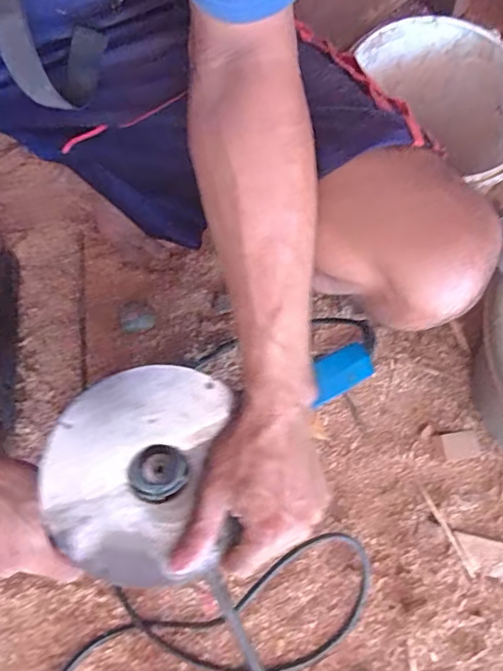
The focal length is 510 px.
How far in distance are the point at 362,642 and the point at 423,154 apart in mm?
472

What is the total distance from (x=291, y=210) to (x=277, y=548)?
226mm

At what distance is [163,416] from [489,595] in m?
0.407

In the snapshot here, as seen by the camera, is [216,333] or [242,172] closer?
[242,172]

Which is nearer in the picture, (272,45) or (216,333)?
(272,45)

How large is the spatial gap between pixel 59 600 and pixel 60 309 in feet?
1.053

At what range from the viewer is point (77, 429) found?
0.362 metres

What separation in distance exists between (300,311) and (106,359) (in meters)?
0.330

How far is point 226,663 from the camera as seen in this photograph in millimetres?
521

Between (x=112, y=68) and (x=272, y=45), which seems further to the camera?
(x=112, y=68)

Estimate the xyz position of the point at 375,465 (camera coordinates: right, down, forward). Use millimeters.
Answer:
(138, 144, 556)

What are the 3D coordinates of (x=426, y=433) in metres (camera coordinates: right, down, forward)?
(0.197, 0.109, 0.559)

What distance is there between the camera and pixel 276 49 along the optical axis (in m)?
0.301

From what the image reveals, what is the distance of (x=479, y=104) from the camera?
50.1cm

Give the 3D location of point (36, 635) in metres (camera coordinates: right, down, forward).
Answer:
(-0.224, 0.314, 0.546)

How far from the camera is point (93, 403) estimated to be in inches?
14.45

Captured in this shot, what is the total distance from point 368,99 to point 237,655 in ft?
1.741

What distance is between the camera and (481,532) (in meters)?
0.530

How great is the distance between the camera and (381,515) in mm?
546

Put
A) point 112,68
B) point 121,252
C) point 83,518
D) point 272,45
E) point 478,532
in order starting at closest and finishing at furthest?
point 272,45 < point 83,518 < point 112,68 < point 478,532 < point 121,252

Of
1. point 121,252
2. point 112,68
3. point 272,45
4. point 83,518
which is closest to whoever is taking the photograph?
point 272,45

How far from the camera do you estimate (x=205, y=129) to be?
12.95 inches

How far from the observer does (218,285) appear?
61.6cm
